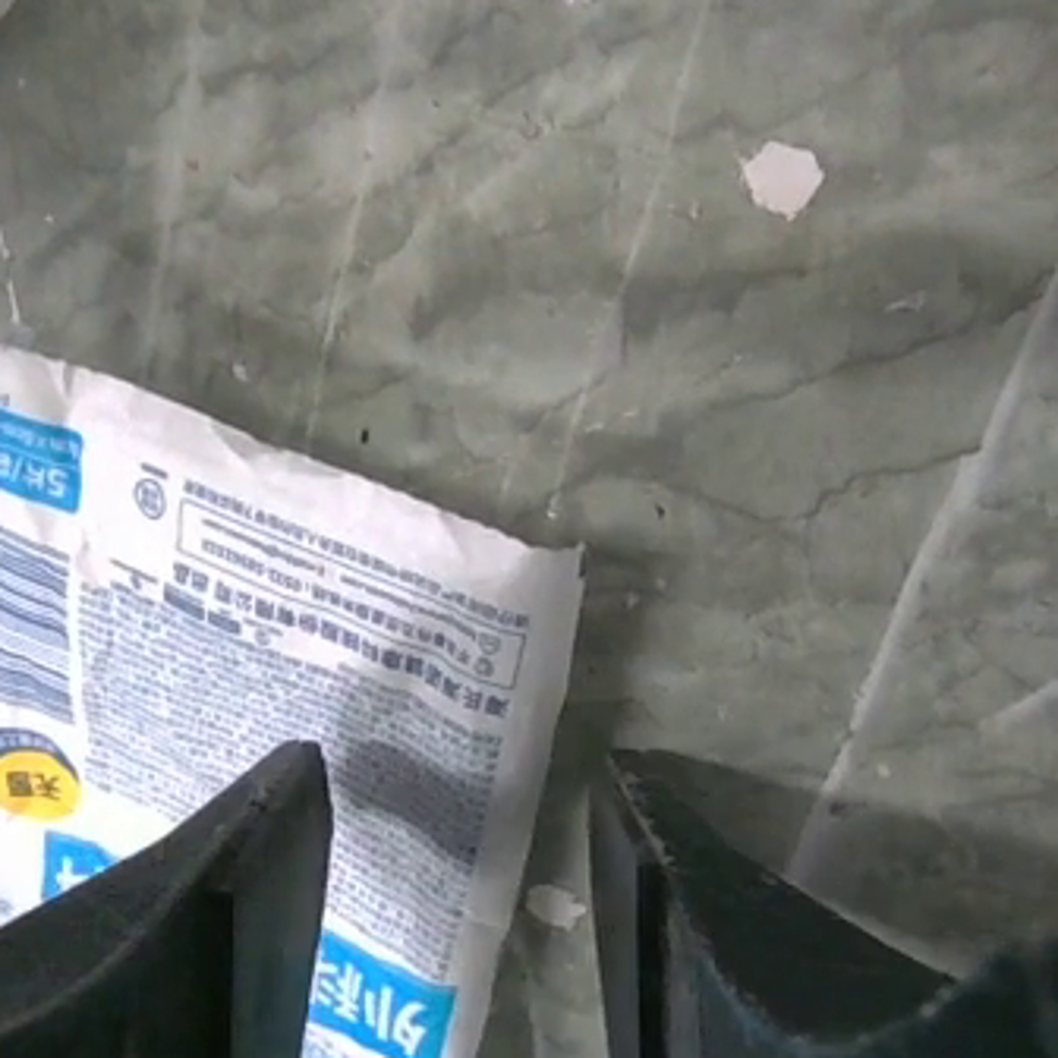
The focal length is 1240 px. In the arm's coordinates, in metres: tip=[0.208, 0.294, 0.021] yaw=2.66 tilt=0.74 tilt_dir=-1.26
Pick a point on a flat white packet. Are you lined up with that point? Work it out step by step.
Flat white packet: at (266, 728)
Spot straight below the gripper: (482, 763)
Gap right in the image ≈ -0.026 m
Gap up in the image ≈ 0.001 m
Image right, in the arm's axes = (cos(yaw), sin(yaw)) = (cos(2.66), sin(2.66)) = (-0.886, 0.463)
Image up, in the arm's axes = (-sin(yaw), cos(yaw)) = (-0.463, -0.886)
Move = gap right * image right + gap up * image up = -0.026 * (-0.886, 0.463) + 0.001 * (-0.463, -0.886) = (0.023, -0.013) m
New position = tip + move = (0.208, 0.294) + (0.023, -0.013) = (0.231, 0.281) m
Length of the move = sqrt(0.023^2 + (-0.013)^2) = 0.026 m
Lined up (within 0.02 m)? 0.026 >= 0.02, so no
